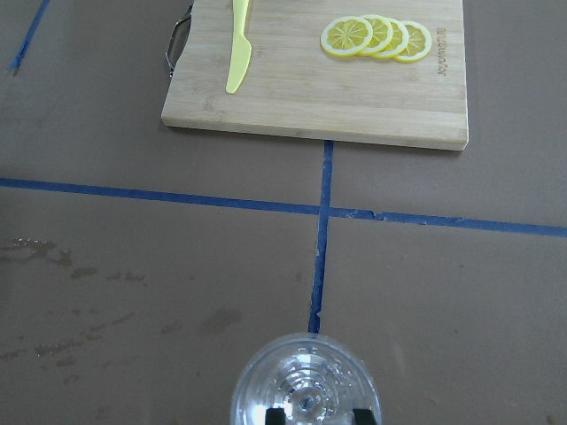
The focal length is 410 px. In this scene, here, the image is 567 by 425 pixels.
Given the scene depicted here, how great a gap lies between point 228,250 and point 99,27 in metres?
0.355

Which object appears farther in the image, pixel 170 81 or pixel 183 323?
pixel 170 81

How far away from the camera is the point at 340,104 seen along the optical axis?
17.58 inches

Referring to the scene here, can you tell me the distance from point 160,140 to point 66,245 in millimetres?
149

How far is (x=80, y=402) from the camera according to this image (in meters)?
0.362

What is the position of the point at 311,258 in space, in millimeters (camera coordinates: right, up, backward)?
(26, -47, -400)

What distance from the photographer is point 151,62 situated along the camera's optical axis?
19.87 inches

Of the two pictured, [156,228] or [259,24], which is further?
[259,24]

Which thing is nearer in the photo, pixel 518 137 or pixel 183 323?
pixel 183 323

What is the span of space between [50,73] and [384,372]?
51.3cm

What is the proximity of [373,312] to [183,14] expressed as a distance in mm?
438

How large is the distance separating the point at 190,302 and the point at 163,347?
1.83 inches

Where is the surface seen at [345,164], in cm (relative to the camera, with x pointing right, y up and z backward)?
(6.5, 5.0, -43.8)

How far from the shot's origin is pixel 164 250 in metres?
0.412

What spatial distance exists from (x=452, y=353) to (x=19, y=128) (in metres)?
0.522

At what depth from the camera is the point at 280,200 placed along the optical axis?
1.396 feet

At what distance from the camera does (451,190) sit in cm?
42.0

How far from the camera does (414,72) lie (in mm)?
457

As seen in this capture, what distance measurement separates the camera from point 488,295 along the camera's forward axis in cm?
37.9

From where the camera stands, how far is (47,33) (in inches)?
20.97

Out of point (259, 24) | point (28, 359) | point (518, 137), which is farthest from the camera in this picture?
point (259, 24)

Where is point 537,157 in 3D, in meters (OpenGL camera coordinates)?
(0.265, 0.057, -0.429)

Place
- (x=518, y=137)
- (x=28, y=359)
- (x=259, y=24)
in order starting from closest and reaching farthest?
1. (x=28, y=359)
2. (x=518, y=137)
3. (x=259, y=24)
